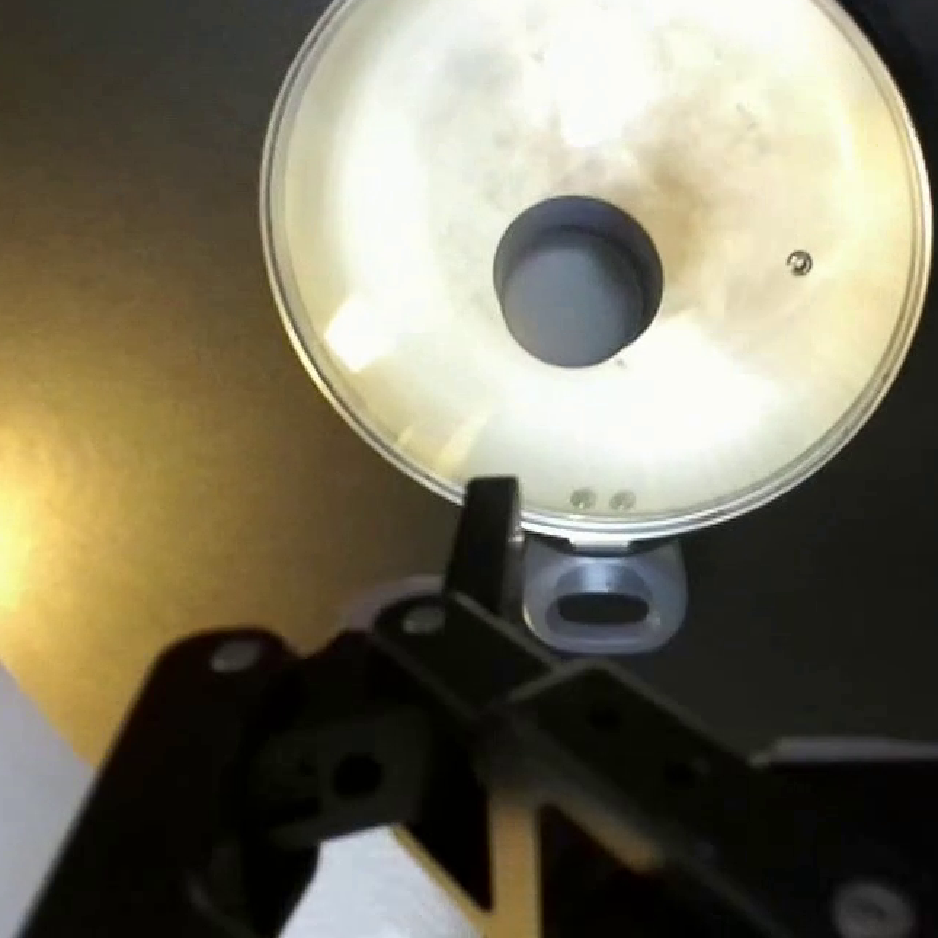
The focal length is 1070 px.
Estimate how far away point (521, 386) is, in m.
0.525
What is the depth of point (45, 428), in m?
0.581
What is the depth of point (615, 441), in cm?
52.3
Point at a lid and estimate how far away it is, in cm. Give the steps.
Location: (598, 205)
Edges: (284, 89), (909, 339)
Size in the image = √((909 - 284)² + (339 - 89)²) = 673 px
True size ≈ 26.4 cm
Depth = focal length · true size / size in the image = 1070 · 26.4 / 673 = 42.0 cm
